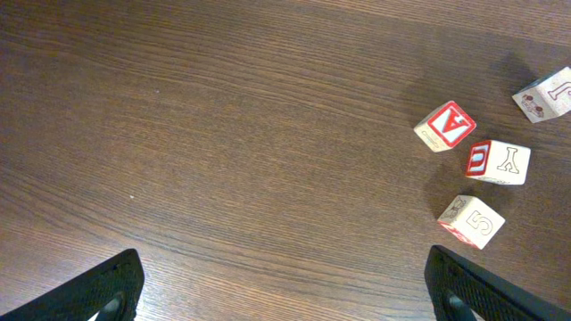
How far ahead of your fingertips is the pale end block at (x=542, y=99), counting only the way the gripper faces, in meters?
Roughly 0.164 m.
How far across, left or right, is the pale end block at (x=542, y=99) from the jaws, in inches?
8.3 in to the right, more or less.
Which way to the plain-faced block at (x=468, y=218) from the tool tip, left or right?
I'm going with right.
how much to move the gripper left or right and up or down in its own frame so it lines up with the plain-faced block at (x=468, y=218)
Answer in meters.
It's 0.146 m to the right and 0.070 m down in the gripper's frame.
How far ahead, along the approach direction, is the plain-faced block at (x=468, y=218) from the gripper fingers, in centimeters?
The plain-faced block at (x=468, y=218): 11.6 cm.
